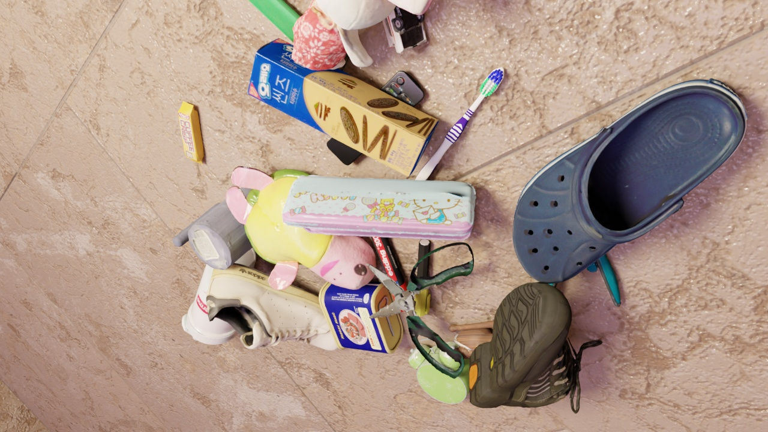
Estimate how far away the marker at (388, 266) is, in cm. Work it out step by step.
Opposite edges: (383, 237), (402, 289)
True size parallel to the image plane ≈ 7.6 cm
Size in pixels = √((402 - 383)² + (289 - 237)²) = 55 px
Focal length ≈ 550 px
Depth = focal length · true size / size in pixels = 550 · 7.6 / 55 = 76.0 cm
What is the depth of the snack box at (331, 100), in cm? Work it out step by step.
Opposite edges: (254, 63), (425, 148)
True size parallel to the image plane ≈ 21.1 cm
Size in pixels = √((425 - 254)² + (148 - 63)²) = 191 px
Depth = focal length · true size / size in pixels = 550 · 21.1 / 191 = 60.8 cm
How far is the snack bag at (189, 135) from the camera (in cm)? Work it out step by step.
Opposite edges: (186, 101), (196, 162)
True size parallel to the image plane ≈ 9.1 cm
Size in pixels = √((196 - 186)² + (162 - 101)²) = 62 px
Depth = focal length · true size / size in pixels = 550 · 9.1 / 62 = 80.7 cm
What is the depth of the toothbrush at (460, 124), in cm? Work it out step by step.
Opposite edges: (503, 67), (418, 180)
True size parallel to the image plane ≈ 15.6 cm
Size in pixels = √((503 - 418)² + (180 - 67)²) = 141 px
Depth = focal length · true size / size in pixels = 550 · 15.6 / 141 = 60.9 cm
